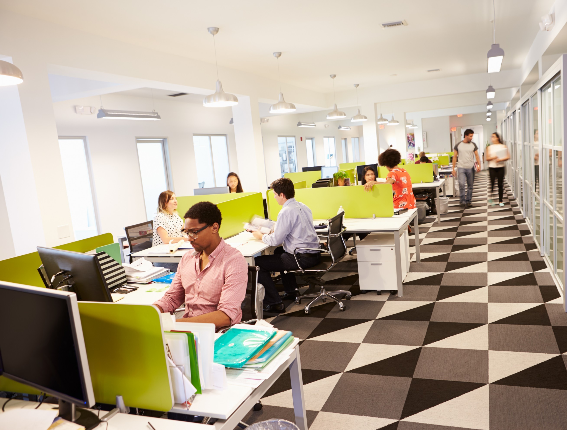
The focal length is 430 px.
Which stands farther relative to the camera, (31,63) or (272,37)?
(272,37)

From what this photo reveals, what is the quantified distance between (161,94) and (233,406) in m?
8.54

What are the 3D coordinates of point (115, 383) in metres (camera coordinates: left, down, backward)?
(0.54, 0.55, -1.38)

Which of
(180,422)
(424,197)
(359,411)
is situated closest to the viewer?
(180,422)

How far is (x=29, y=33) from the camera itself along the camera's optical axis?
402 cm

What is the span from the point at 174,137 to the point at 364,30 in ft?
18.7

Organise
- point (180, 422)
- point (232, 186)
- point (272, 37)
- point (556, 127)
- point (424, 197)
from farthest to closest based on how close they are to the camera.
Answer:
point (424, 197) > point (232, 186) > point (272, 37) > point (556, 127) > point (180, 422)

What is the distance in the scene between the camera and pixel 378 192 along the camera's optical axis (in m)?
4.77

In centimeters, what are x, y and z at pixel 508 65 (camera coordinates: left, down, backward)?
(-503, -334, -957)

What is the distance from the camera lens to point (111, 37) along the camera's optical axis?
4.95 m

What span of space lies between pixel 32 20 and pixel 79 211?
4585 mm

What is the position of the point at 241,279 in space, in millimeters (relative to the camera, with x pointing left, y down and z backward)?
(218, 336, -2223)

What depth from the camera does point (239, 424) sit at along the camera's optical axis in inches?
92.4

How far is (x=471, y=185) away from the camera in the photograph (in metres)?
9.06

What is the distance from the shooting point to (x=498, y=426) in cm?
212

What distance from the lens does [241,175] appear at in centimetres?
771

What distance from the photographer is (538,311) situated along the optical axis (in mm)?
3465

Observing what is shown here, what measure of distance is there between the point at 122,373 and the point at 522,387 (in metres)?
2.21

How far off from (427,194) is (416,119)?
12.8 metres

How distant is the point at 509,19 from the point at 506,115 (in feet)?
18.2

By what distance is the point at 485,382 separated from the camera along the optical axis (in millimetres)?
2529

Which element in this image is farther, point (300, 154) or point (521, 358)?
point (300, 154)

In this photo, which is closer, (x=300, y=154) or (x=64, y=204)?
(x=64, y=204)
